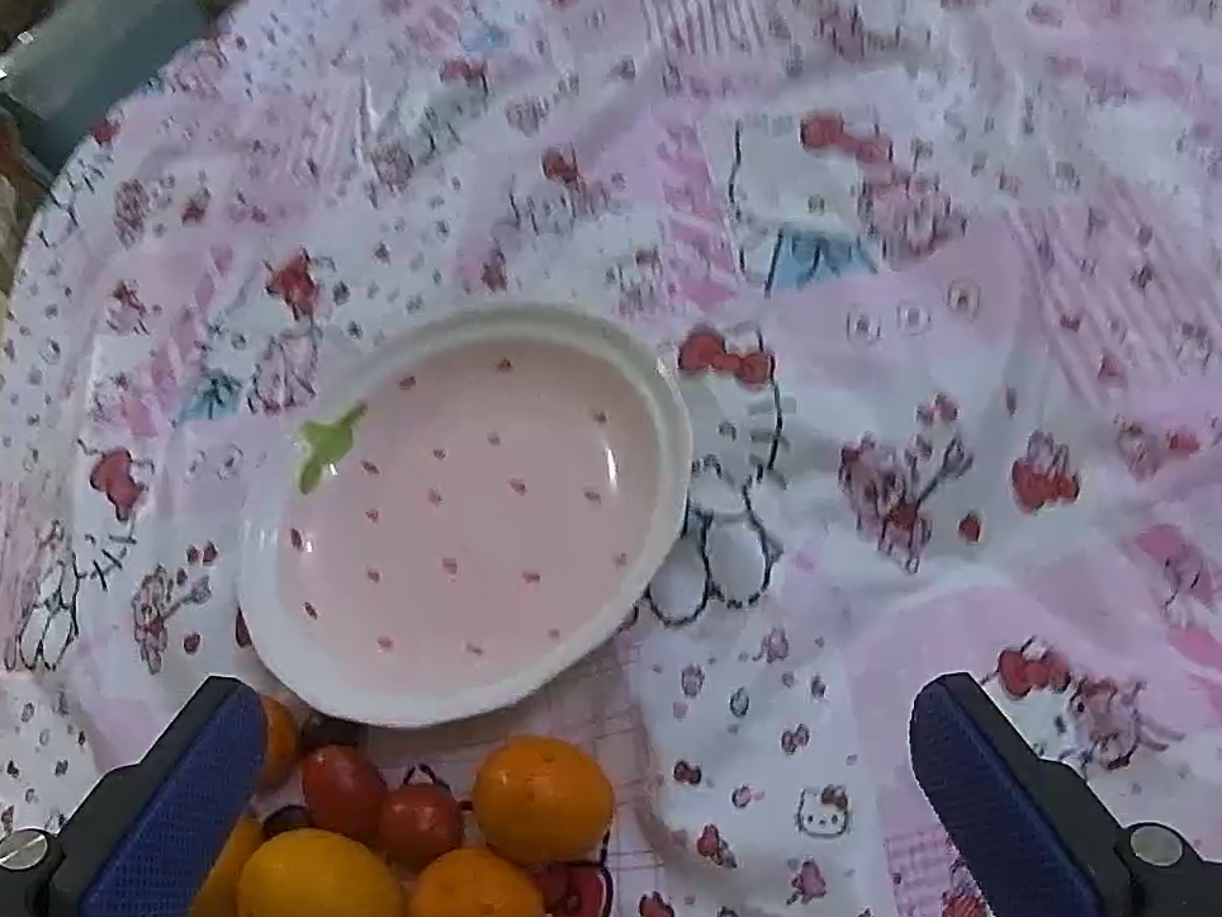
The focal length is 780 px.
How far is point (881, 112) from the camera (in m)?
0.376
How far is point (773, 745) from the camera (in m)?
0.231
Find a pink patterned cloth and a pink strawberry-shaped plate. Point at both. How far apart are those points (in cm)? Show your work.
Pink patterned cloth: at (1131, 358), depth: about 25.5 cm
Pink strawberry-shaped plate: at (469, 513), depth: about 32.9 cm
Difference in the image plane: about 27.3 cm
Depth difference = 32.9 - 25.5 = 7.4 cm
Straight-line distance = sqrt(difference in the image plane^2 + depth difference^2) = sqrt(27.3^2 + 7.4^2) = 28.3 cm
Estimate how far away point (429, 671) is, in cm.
28.2
